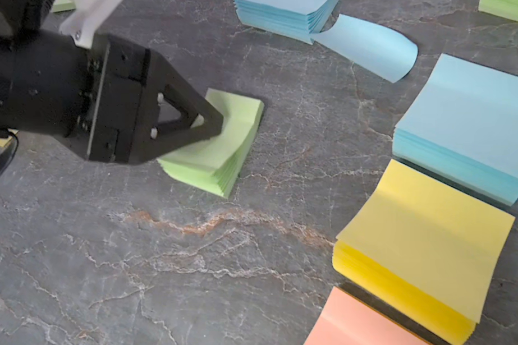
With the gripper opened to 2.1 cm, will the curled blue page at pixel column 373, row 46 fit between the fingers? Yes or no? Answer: no
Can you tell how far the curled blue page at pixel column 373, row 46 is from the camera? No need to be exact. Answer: 29 cm
